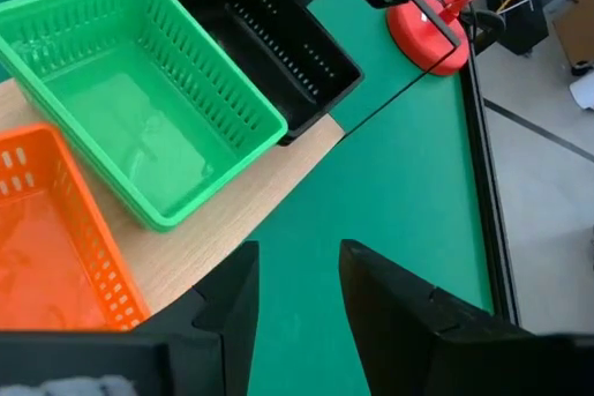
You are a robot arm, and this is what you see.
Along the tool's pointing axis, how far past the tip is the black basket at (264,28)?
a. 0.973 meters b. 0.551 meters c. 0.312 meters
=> c.
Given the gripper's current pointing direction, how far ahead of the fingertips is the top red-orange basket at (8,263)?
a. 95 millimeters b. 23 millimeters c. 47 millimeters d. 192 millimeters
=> a.
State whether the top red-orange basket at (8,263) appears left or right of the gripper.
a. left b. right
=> a.
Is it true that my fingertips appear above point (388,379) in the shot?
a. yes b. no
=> a.
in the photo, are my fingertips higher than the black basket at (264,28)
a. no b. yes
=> a.
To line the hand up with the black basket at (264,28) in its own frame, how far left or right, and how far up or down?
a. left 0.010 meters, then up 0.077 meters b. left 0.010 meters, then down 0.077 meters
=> a.
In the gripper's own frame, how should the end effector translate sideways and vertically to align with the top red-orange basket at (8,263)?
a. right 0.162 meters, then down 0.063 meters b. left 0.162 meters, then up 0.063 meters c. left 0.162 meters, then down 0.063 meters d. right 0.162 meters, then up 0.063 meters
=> c.
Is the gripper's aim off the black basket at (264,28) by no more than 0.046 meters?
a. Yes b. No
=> b.
